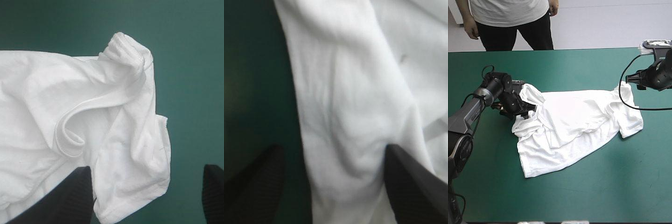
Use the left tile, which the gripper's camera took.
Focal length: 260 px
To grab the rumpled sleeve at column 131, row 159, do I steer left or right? Left.
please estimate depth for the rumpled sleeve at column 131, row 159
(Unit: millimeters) Approx. 325 mm.
